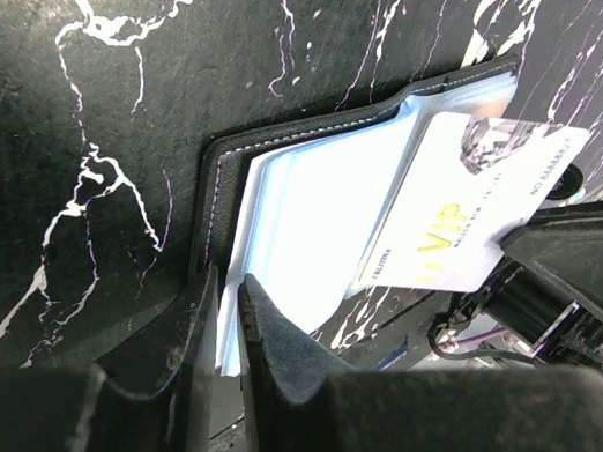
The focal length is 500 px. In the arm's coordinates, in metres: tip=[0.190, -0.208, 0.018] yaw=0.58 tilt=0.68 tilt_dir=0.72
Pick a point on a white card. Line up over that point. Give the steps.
White card: at (490, 163)
Where the gripper would land: (222, 273)
Gap right in the picture ≈ 0.094 m
Gap up in the picture ≈ 0.011 m
Picture right, in the arm's axes = (cos(yaw), sin(yaw)) = (cos(0.58), sin(0.58)) = (0.836, 0.548)
Picture up, in the arm's axes = (-sin(yaw), cos(yaw)) = (-0.548, 0.836)
Move = gap right × picture right + gap up × picture up = 0.094 × (0.836, 0.548) + 0.011 × (-0.548, 0.836) = (0.073, 0.061) m
New position = tip + move = (0.190, -0.208) + (0.073, 0.061) = (0.263, -0.147) m
Length of the move = √(0.073² + 0.061²) = 0.095 m
Already lined up (within 0.02 m)? 0.095 ≥ 0.02, so no
